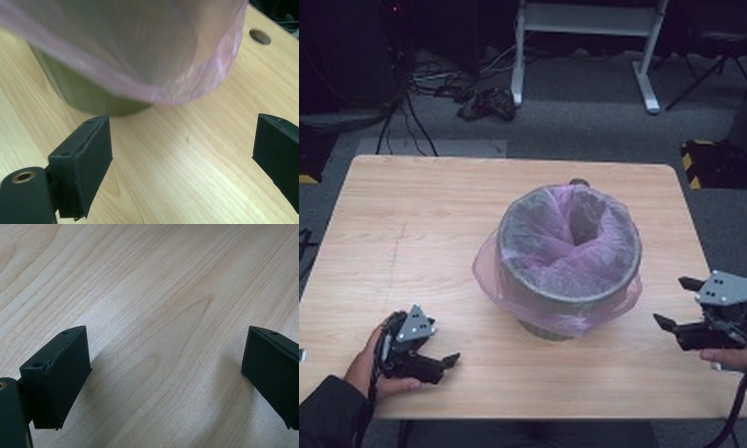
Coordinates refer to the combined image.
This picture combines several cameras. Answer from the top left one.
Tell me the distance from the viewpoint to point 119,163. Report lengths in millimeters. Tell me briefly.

The estimated depth of point 119,163 from the camera is 222 millimeters.

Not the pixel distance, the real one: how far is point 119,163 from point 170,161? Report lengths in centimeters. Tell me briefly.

As the crow flies, point 119,163 to point 170,161 is 5.7 centimeters.

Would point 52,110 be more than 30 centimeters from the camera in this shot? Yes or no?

No

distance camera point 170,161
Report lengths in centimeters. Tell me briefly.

In camera coordinates, point 170,161 has a depth of 23.2 centimeters.

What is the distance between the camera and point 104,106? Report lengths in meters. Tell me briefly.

Relative to the camera, point 104,106 sits at a depth of 0.229 meters.

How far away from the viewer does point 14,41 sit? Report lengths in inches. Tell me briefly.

From the viewpoint of this photo, point 14,41 is 11.3 inches away.

